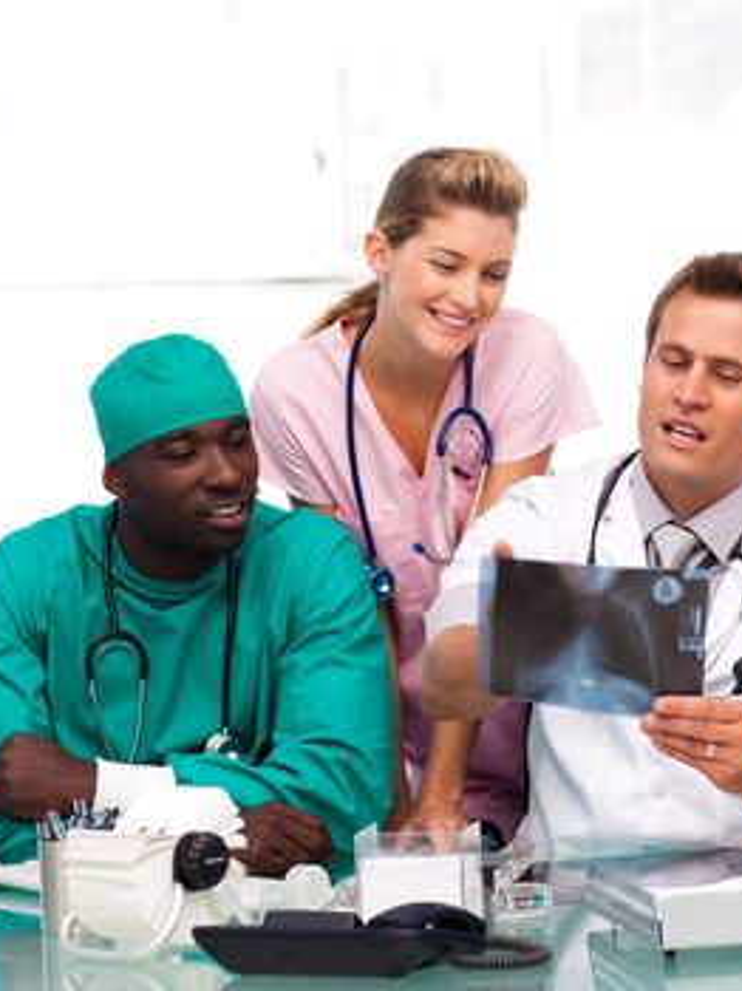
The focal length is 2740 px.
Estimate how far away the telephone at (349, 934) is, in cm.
268.6
